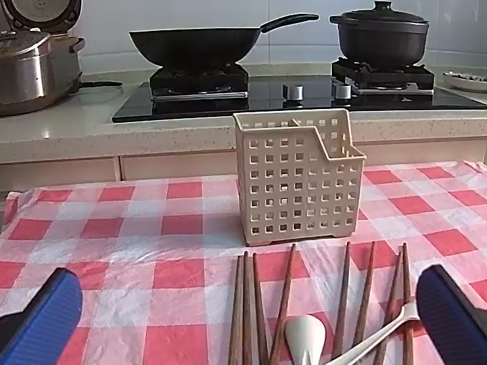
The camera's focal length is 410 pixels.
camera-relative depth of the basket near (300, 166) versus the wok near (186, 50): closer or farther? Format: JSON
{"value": "closer"}
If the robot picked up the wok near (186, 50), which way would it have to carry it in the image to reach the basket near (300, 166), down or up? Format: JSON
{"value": "down"}
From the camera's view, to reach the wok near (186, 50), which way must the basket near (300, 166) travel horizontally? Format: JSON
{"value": "left"}
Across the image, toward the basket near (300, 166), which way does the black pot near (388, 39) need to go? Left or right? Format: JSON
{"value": "left"}
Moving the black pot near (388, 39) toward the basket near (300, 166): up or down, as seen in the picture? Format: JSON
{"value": "down"}
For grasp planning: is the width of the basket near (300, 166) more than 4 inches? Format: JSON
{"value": true}
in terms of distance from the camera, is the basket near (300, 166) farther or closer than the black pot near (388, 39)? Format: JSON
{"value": "closer"}
